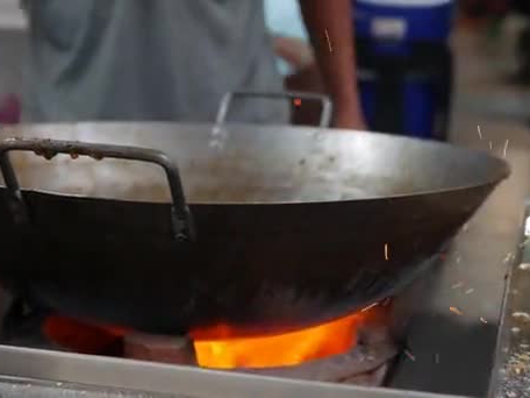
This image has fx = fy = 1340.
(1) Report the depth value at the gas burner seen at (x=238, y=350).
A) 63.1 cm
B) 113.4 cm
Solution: B) 113.4 cm
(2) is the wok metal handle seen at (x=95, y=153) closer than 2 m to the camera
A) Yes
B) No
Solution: A) Yes
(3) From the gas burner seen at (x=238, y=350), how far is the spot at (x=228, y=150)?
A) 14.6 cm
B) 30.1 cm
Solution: B) 30.1 cm
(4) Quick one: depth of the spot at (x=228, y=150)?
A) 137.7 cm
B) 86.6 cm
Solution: A) 137.7 cm
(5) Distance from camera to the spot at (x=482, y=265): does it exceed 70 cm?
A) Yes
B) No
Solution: A) Yes
